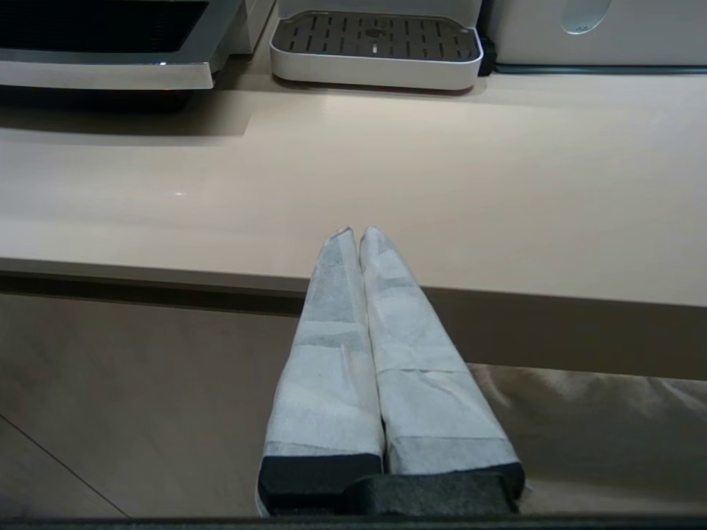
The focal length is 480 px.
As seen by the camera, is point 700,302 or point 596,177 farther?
point 596,177

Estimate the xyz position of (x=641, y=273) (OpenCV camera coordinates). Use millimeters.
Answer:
(178, 5, 308)

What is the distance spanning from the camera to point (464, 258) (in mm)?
307

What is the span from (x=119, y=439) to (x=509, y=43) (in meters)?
0.58

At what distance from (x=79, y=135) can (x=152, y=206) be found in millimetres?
115

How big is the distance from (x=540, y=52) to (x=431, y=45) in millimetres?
107

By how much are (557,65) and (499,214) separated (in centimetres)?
23.2

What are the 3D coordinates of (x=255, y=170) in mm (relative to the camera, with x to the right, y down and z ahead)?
(-74, -71, 352)

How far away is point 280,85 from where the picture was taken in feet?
1.42

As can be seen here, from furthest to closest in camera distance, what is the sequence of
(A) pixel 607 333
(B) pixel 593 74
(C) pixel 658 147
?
(B) pixel 593 74
(C) pixel 658 147
(A) pixel 607 333

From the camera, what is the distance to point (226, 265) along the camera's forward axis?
0.953 ft

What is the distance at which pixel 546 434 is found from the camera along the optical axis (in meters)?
0.68

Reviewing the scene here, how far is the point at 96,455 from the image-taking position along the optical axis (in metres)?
0.57

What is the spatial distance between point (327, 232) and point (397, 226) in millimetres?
47

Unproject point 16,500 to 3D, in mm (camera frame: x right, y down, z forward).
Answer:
(-613, 429, 809)

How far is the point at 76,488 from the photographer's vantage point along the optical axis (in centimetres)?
70.8

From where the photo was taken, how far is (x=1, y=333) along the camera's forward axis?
13.75 inches

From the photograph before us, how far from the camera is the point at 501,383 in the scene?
62.8 cm

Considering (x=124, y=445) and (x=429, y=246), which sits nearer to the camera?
(x=429, y=246)

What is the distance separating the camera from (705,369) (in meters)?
0.35

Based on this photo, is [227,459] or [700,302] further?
[227,459]

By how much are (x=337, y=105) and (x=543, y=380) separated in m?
0.45

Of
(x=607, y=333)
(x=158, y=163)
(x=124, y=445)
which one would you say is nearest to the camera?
(x=607, y=333)
